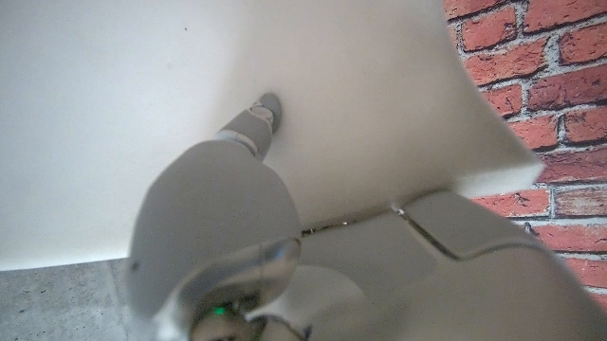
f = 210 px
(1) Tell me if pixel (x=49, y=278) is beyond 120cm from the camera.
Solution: nope
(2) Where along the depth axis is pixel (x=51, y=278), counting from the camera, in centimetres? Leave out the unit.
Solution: 70.7
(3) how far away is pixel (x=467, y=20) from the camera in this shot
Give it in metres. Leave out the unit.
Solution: 0.441
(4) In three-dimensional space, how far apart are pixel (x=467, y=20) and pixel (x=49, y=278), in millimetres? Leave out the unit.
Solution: 1355
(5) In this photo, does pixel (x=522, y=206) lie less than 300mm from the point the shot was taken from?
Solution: nope
